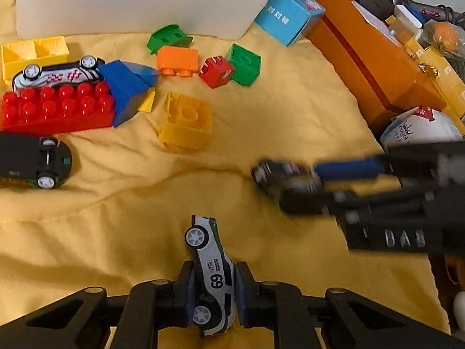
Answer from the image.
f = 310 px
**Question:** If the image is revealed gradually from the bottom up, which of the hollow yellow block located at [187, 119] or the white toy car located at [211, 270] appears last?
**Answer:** the hollow yellow block

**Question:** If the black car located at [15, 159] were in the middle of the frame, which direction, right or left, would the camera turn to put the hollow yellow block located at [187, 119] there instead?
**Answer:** right

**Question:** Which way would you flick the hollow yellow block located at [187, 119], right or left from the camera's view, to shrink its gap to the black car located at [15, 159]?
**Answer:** left

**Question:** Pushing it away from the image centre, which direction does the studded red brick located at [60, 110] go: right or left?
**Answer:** left

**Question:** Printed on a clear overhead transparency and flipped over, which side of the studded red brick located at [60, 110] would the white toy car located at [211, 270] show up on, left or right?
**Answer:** left

